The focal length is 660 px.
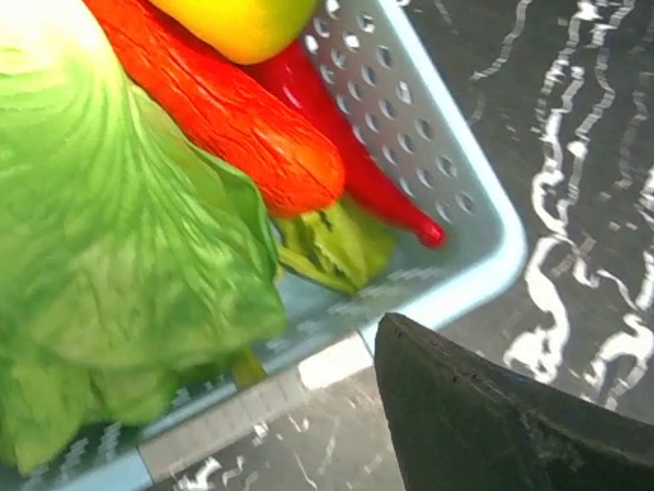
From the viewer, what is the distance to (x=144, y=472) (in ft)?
0.64

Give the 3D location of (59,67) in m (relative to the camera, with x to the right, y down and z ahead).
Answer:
(-0.074, -0.050, 0.172)

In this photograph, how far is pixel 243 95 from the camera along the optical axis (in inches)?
9.43

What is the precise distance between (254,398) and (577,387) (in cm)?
17.9

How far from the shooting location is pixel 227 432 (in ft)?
0.66

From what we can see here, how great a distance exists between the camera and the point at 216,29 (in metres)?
0.22

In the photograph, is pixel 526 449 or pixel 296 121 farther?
pixel 296 121

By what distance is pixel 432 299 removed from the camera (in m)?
0.22

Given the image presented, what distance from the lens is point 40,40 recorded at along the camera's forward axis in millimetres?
171

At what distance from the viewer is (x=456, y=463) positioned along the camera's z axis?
0.11 m

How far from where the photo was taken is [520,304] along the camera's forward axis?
321mm

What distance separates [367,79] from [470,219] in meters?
0.07

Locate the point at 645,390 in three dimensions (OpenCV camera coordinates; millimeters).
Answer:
(141, 66, 329)

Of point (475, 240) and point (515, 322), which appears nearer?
point (475, 240)

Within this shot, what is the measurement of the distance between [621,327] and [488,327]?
0.205 ft

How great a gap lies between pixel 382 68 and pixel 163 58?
3.16 inches

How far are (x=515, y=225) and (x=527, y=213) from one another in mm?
102

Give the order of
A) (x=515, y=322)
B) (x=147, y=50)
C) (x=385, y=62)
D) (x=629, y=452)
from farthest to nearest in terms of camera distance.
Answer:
(x=515, y=322)
(x=385, y=62)
(x=147, y=50)
(x=629, y=452)

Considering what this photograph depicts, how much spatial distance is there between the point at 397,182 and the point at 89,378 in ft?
0.48

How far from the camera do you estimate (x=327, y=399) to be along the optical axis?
0.967 feet

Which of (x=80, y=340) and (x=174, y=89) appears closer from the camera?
(x=80, y=340)

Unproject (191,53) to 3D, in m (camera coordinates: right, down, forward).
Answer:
(-0.049, -0.069, 0.232)

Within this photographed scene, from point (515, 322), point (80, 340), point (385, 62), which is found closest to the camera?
point (80, 340)
